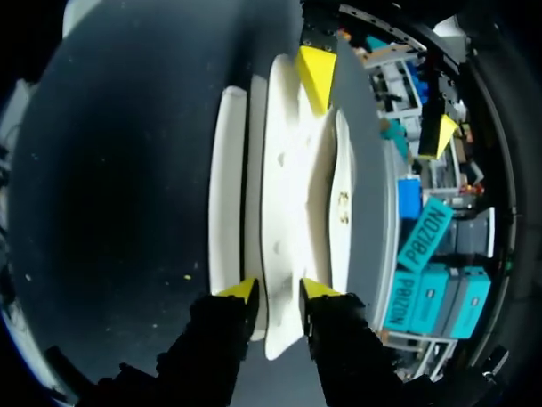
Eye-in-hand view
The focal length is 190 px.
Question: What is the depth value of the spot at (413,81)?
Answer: Its depth is about 1867 millimeters.

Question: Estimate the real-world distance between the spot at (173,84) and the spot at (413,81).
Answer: Straight line: 3445 millimeters.

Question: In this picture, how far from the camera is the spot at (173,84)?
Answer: Approximately 104 millimeters.

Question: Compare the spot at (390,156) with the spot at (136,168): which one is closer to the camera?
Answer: Closer: the spot at (136,168)

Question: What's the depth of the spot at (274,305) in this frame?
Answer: Roughly 97 millimeters from the viewpoint.

